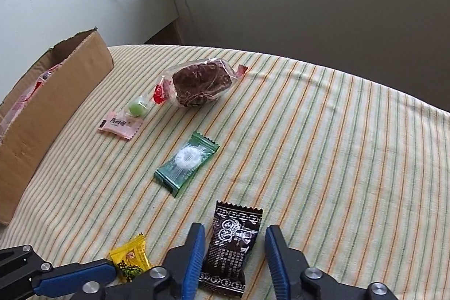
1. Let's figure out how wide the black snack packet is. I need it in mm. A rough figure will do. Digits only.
22
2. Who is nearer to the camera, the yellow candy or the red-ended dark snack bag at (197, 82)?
yellow candy
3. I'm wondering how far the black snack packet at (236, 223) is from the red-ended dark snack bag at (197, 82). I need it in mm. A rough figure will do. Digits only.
108
